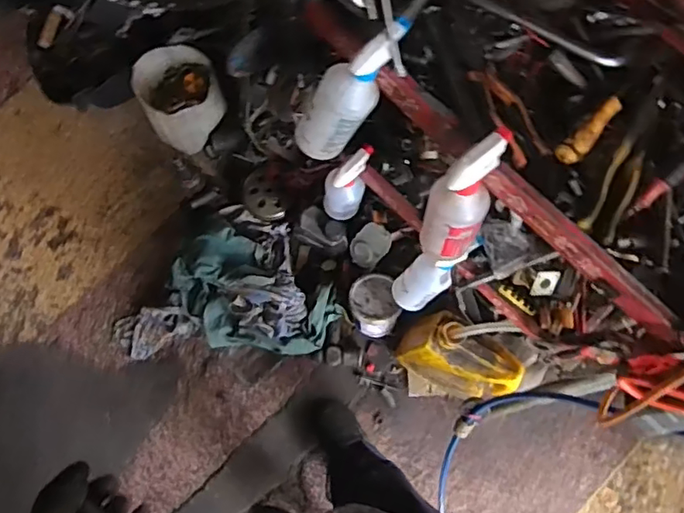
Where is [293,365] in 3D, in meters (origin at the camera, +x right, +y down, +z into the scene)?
(-0.119, 0.264, 1.349)

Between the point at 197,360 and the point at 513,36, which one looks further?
the point at 197,360

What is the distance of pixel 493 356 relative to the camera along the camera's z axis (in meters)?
1.099

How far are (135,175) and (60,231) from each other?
23.9 cm

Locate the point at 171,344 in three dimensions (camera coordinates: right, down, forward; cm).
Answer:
(-41.8, 21.6, 134.6)

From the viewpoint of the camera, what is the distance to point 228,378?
1.350 metres

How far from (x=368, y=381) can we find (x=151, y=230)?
66.6 centimetres

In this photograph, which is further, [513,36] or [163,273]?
[163,273]

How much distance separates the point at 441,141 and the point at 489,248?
0.283 meters

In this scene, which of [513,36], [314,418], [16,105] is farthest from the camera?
[16,105]

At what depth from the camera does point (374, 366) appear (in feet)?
4.469

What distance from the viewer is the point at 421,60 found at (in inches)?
28.49

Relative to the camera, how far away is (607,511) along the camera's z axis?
1.364 m

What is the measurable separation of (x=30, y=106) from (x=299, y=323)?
3.102 feet

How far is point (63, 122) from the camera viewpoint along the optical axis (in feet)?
4.808

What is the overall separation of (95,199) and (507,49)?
110.2cm

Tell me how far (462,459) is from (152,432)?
2.453 feet

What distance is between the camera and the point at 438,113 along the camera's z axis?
0.691m

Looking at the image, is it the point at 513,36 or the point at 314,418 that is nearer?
the point at 513,36

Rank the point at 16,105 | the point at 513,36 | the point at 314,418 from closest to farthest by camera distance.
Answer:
the point at 513,36
the point at 314,418
the point at 16,105

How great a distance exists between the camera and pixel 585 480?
4.485 ft

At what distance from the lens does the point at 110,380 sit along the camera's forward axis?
1.330 metres

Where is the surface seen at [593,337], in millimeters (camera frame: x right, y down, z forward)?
(321, 104, 738)
